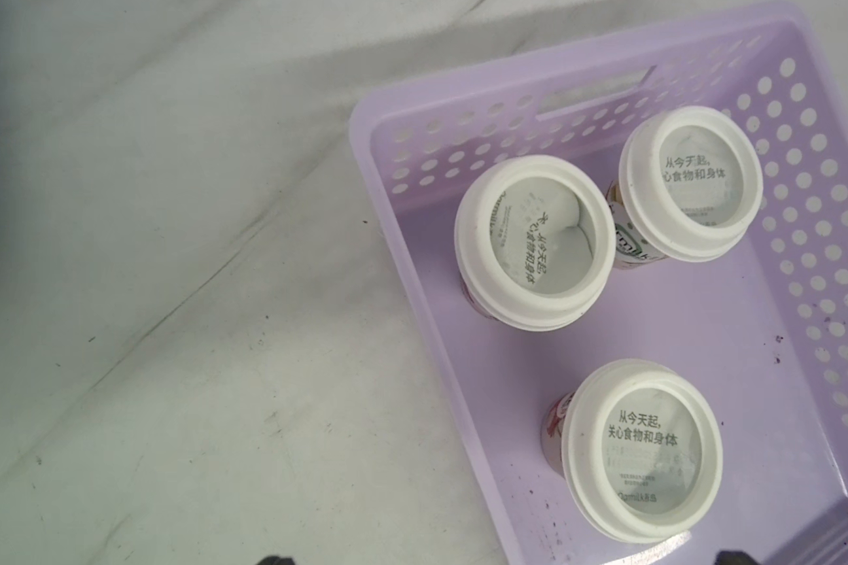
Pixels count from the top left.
Which side border of the image, right or left, has more space between it and the yogurt cup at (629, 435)?
left
If you slide a sheet of paper up over the printed photo from its bottom edge, which of the yogurt cup or the white lid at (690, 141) gets hidden first?
the yogurt cup
To push the yogurt cup off the farther of the photo's left and right edges, which side of it do I poke, right or left?
right
